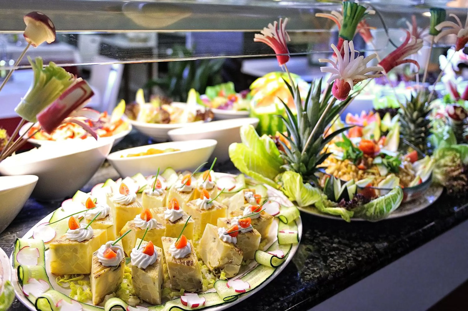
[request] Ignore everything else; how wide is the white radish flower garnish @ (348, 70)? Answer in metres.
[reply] 0.084 meters
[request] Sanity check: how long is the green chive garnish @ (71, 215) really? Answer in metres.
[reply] 0.084 meters
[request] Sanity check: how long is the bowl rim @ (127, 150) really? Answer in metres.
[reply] 0.213 meters
